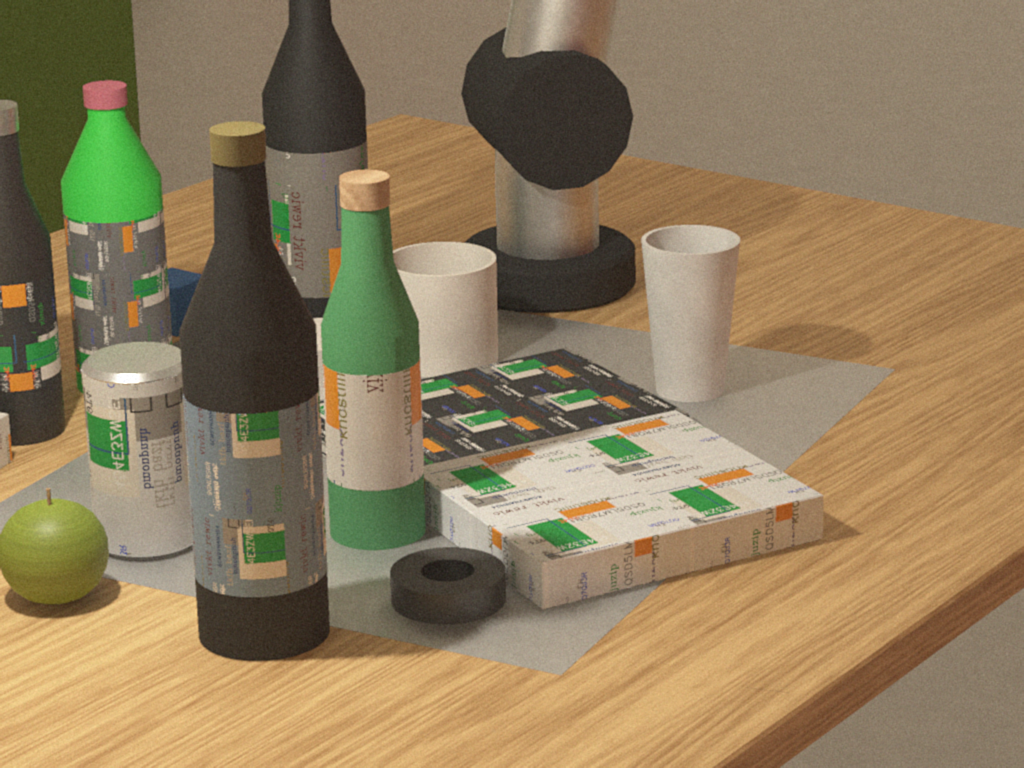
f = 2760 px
Measured from the camera, the cup at x=690, y=307 is 6 feet away.
The distance between the camera and the can at x=138, y=449 comes out to 5 feet.
The range from the camera to the bottle at x=253, y=427 is 5 feet.
Of pixel x=676, y=331 and pixel x=624, y=553, the one sitting further away is pixel x=676, y=331.
A string stretched from pixel x=624, y=553 to the cup at x=690, y=307 would measure 1 foot.
Pixel x=201, y=318 appears at a camera distance of 5 feet.
The estimated depth of pixel x=621, y=384 from the camera is 6 feet.
